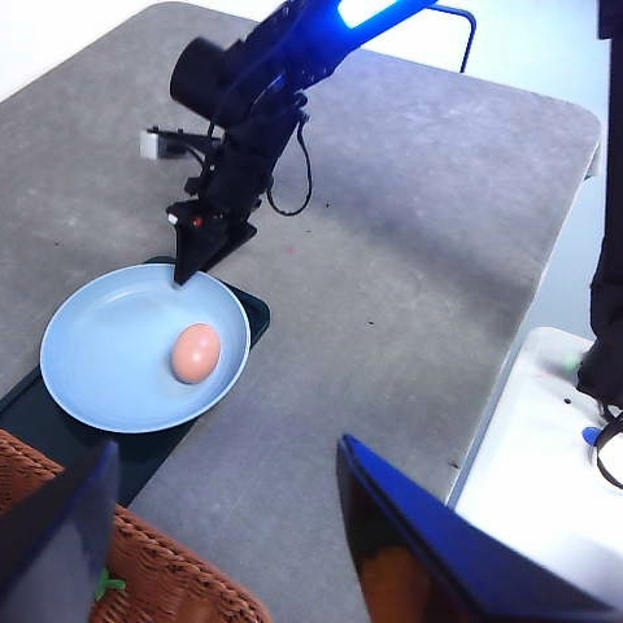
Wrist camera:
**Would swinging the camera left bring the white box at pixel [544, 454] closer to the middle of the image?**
no

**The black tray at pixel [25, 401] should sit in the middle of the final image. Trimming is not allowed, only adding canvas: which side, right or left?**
left

